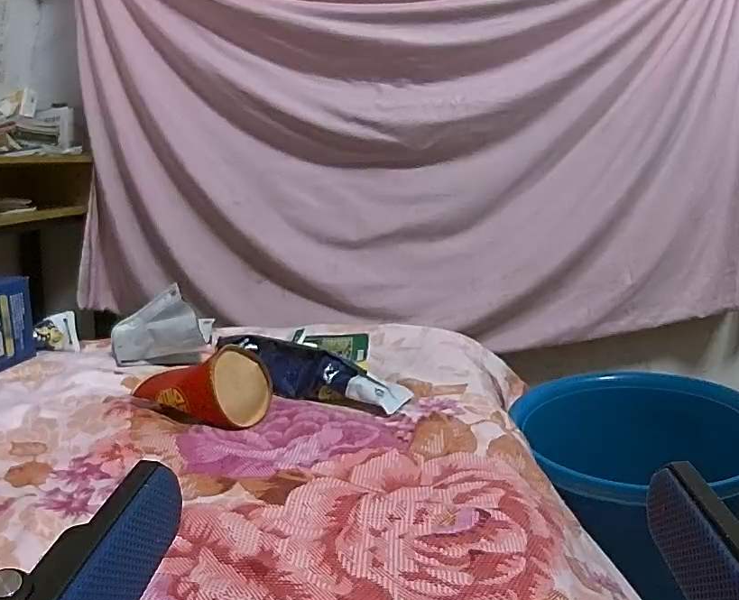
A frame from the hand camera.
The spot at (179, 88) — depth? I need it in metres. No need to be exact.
1.27 meters
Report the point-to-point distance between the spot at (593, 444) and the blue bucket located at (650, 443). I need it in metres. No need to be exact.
0.07 meters
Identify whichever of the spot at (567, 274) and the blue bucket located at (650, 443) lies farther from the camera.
The spot at (567, 274)
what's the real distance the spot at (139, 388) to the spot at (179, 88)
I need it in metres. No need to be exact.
1.14 meters
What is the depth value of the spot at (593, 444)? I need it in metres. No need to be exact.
0.56 meters
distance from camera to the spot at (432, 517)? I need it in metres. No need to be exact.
0.24 meters
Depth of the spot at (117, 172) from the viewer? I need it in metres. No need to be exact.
1.28 meters
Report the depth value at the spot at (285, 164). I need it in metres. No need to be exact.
1.29 meters
